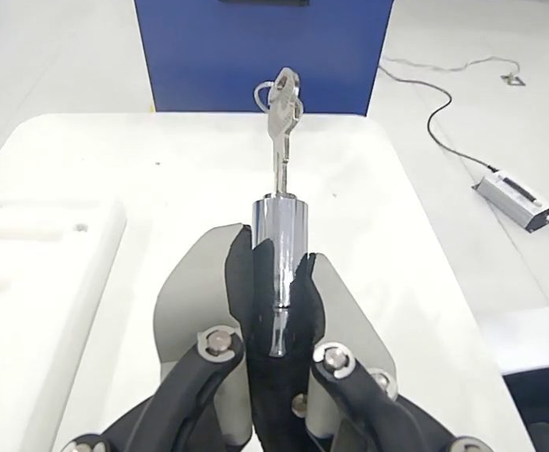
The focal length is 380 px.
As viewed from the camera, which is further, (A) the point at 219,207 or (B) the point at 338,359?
(A) the point at 219,207

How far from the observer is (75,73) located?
2.107 meters

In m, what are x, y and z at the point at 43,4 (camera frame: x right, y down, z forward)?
(-1.710, -1.649, 2.889)

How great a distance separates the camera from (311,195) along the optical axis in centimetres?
52.3

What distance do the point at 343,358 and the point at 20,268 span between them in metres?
0.389

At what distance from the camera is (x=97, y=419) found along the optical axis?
0.298 metres

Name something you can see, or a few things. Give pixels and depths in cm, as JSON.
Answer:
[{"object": "table", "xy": [57, 155], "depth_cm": 56.1}, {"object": "lock", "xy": [280, 230], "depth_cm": 11.7}, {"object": "key", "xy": [283, 127], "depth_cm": 14.4}]

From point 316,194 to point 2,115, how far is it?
188.4 cm

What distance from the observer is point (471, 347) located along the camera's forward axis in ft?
1.189

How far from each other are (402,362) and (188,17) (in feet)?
1.966

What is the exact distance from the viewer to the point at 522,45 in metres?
2.793

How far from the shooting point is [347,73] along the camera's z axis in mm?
692

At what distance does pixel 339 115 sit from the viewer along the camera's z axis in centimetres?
68.6

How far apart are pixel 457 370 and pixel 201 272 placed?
0.335 meters

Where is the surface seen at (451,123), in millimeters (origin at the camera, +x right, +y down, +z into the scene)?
(898, -524, 1949)

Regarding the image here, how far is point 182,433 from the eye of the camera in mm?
69

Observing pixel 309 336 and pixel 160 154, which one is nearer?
pixel 309 336

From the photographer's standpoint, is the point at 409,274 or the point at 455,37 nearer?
the point at 409,274
